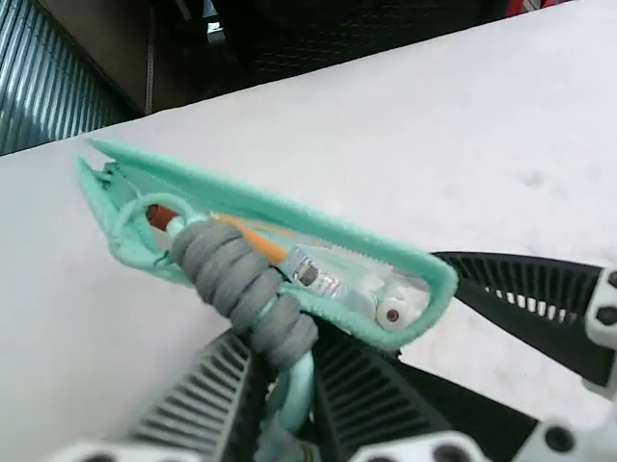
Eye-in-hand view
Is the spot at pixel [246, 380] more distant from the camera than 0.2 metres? no
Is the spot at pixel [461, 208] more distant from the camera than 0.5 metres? no
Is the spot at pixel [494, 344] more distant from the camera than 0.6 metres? no
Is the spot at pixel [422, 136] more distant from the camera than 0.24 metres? yes
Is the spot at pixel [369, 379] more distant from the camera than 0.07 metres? yes
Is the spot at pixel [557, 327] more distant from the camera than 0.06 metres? yes
